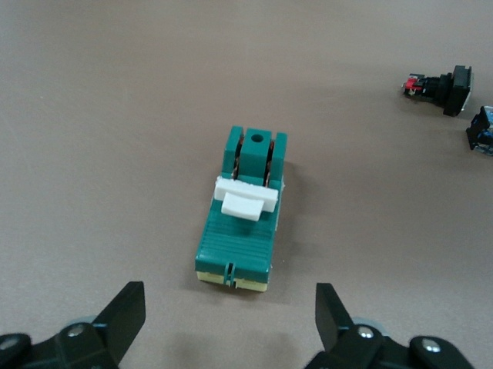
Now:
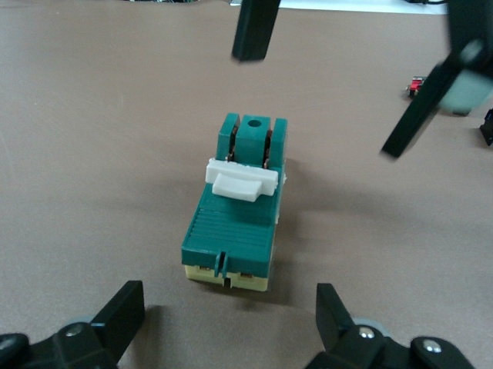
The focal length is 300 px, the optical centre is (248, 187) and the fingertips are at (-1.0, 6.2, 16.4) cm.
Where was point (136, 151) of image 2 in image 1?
[144, 151]
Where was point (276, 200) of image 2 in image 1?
[276, 213]
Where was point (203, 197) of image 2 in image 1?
[212, 210]
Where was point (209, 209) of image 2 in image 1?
[217, 222]
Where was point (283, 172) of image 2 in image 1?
[282, 183]
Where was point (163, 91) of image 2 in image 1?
[166, 84]
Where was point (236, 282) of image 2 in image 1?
[241, 284]
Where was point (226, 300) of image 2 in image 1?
[232, 298]
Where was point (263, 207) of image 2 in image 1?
[265, 220]
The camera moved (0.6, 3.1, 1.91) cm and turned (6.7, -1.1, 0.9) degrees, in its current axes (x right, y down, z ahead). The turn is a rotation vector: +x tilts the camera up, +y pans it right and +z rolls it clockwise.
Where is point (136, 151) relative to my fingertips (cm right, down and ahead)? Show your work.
In image 1: (144, 151)
Lens distortion: small
Without the rotation = (144, 151) rotated by (-6.7, 1.1, -0.9) degrees = (151, 188)
Shift in y = 188 − 151 = 37 px
Pixels from centre = 188 − 187 = 1 px
Depth = (focal length × move down − pixels from centre × move ahead) ÷ shift = (300 × 3.1 − 1 × 1.91) ÷ 37 = (930 − 1.91) ÷ 37 = 928.09 ÷ 37 = 25.1 cm
Right of the camera = (x − centre x) × depth ÷ focal length = (136 − 248) × 25.1 ÷ 300 = -9.4 cm
Down from the camera = (y − centre y) × depth ÷ focal length = (151 − 187) × 25.1 ÷ 300 = -3.0 cm
Offset = (right, down, depth) − fingertips = (-9.4, -3.0, 25.1) − (-1.0, 6.2, 16.4) = (-8.4, -9.2, 8.7) cm
Between the fingers? no
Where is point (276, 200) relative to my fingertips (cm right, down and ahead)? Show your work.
In image 1: (276, 213)
Lens distortion: small
Without the rotation = (276, 213) rotated by (-6.7, 1.1, -0.9) degrees = (283, 248)
Shift in y = 248 − 200 = 48 px
Pixels from centre = 248 − 187 = 61 px
Depth = (focal length × move down − pixels from centre × move ahead) ÷ shift = (300 × 3.1 − 61 × 1.91) ÷ 48 = (930 − 116.51) ÷ 48 = 813.49 ÷ 48 = 16.9 cm
Right of the camera = (x − centre x) × depth ÷ focal length = (276 − 248) × 16.9 ÷ 300 = 1.6 cm
Down from the camera = (y − centre y) × depth ÷ focal length = (200 − 187) × 16.9 ÷ 300 = 0.7 cm
Offset = (right, down, depth) − fingertips = (1.6, 0.7, 16.9) − (-1.0, 6.2, 16.4) = (2.6, -5.5, 0.5) cm
Between the fingers? no
